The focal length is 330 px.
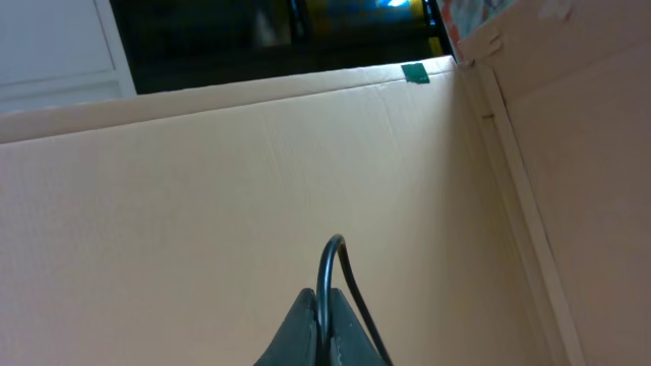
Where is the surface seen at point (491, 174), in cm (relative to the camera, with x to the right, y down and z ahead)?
(30.8, -1.4, 59.7)

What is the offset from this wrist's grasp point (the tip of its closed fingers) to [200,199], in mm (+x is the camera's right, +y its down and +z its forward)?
(-154, -12, 324)

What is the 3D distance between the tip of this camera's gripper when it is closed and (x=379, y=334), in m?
0.43

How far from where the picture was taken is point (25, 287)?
34.3 centimetres

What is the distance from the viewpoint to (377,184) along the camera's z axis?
513 mm

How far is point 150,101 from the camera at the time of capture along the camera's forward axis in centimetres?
41.7

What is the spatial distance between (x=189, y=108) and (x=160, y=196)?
4.78 inches

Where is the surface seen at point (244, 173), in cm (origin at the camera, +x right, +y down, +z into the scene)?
(-10.4, -1.2, 44.4)

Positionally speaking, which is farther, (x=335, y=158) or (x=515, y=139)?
(x=515, y=139)

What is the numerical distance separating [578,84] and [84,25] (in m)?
2.28

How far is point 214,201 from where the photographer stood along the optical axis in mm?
424

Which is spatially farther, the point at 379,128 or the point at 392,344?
the point at 379,128

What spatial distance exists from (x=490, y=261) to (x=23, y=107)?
7.091ft

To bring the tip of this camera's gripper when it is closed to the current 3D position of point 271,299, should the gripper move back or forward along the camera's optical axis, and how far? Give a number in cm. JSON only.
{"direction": "forward", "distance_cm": 33.4}

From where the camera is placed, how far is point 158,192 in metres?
0.40

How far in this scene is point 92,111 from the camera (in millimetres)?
393

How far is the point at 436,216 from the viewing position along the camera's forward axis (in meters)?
0.54

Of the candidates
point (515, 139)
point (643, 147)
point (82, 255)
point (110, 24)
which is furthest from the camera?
point (110, 24)

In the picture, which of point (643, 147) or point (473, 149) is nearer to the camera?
point (643, 147)

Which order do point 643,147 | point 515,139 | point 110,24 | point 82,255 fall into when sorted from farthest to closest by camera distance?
point 110,24, point 515,139, point 643,147, point 82,255

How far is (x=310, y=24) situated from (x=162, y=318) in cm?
225.1

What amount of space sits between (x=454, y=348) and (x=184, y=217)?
44.9cm

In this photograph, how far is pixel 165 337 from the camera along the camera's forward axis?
38.0cm

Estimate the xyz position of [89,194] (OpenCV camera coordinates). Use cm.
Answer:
(-26.9, 1.5, 37.7)

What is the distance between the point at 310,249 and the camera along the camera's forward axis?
459 mm

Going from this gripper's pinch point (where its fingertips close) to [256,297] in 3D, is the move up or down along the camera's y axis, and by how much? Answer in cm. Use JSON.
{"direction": "down", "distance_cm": 11.4}

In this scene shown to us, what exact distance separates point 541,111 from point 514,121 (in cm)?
4.8
